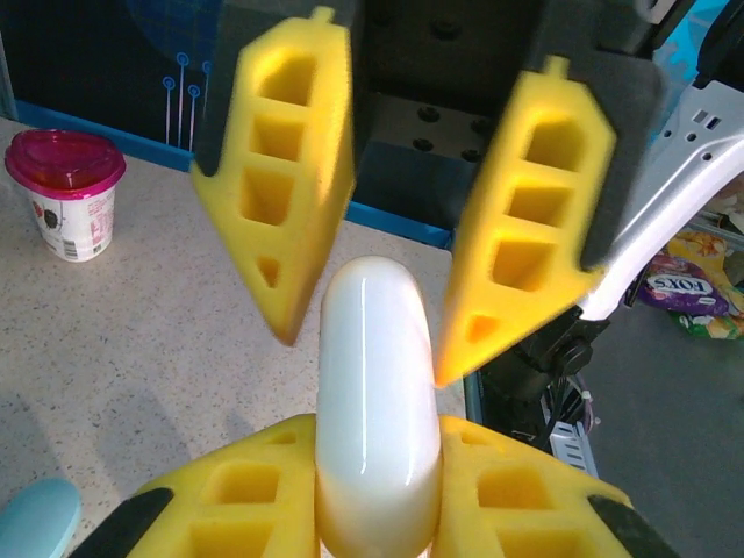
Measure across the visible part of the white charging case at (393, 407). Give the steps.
True span ~ 1.9 cm
Opposite edges: (317, 407), (436, 407)
Apparent span = 436 - 317 = 119 px
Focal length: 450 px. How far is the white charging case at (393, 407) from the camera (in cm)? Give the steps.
Distance = focal length * true span / apparent span = 450 * 1.9 / 119 = 7.2 cm
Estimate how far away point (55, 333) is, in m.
0.401
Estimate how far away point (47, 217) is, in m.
0.426
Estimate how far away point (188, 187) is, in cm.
62.2
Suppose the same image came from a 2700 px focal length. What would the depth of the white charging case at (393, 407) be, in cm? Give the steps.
Distance = focal length * true span / apparent span = 2700 * 1.9 / 119 = 43.1 cm
